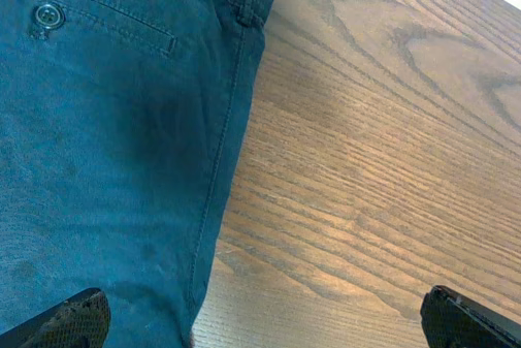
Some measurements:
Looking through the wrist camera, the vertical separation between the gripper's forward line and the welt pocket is eight centimetres up.
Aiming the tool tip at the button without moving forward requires twelve centimetres to the left and eight centimetres up.
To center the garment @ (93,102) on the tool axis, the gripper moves ten centimetres to the left and three centimetres up.
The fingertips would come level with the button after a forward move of fourteen centimetres.
